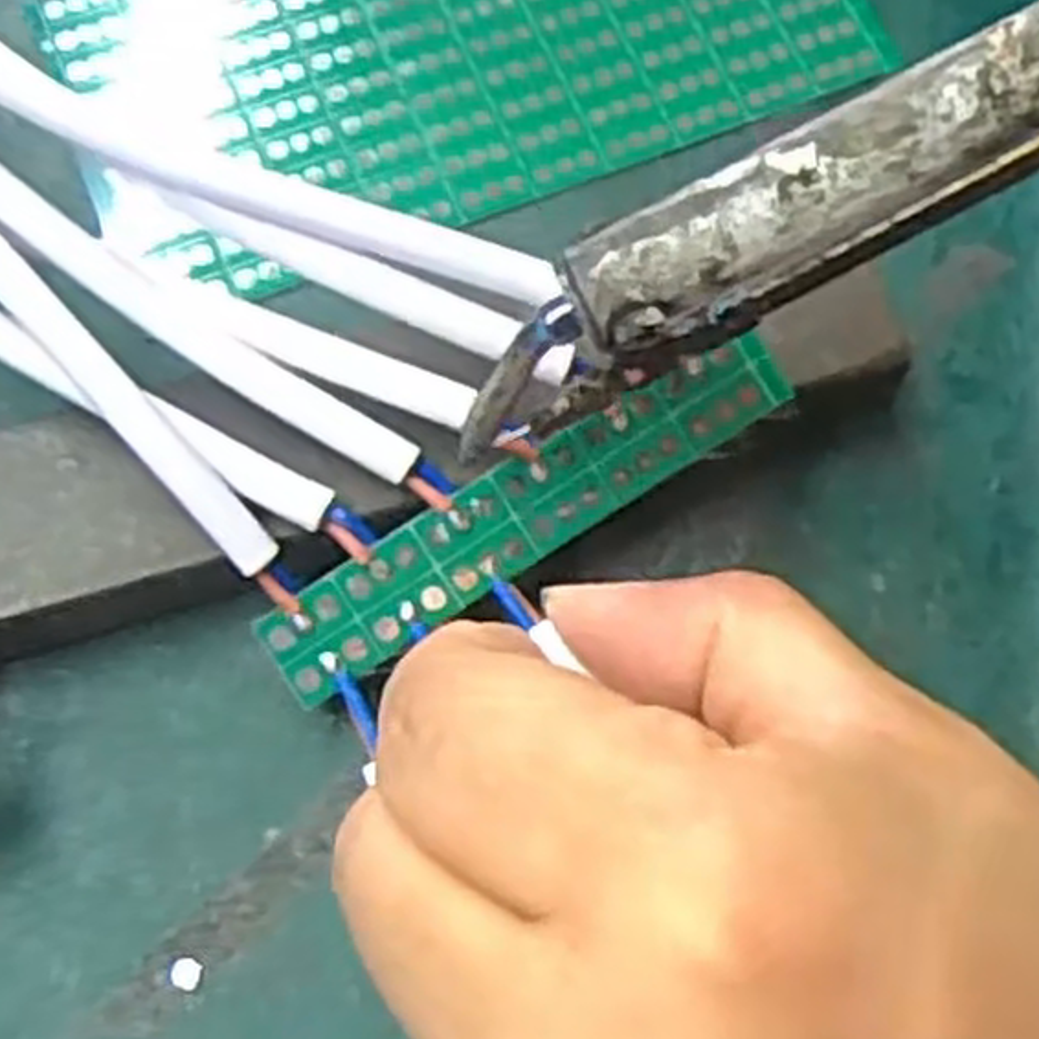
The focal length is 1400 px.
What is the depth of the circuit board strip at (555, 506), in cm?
19.1
